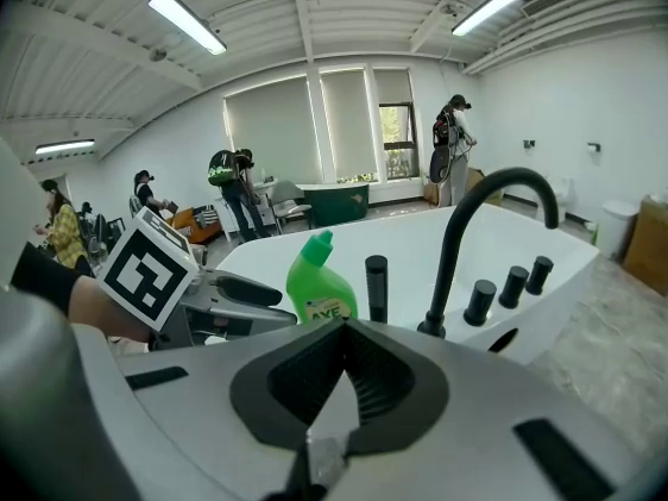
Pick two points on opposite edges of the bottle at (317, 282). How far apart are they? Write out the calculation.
True size: about 6.7 cm
Edge pixels: (286, 294), (339, 274)
Apparent size = sqrt((339 - 286)^2 + (294 - 274)^2) = 57 px
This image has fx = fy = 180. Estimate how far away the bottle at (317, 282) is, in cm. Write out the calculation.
Distance from the camera = focal length * true size / apparent size = 180 * 6.7 / 57 = 21.2 cm
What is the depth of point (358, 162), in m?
3.084
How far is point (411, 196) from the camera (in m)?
3.195
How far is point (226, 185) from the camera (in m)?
1.806
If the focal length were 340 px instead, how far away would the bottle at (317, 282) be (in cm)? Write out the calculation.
Distance from the camera = focal length * true size / apparent size = 340 * 6.7 / 57 = 40.0 cm
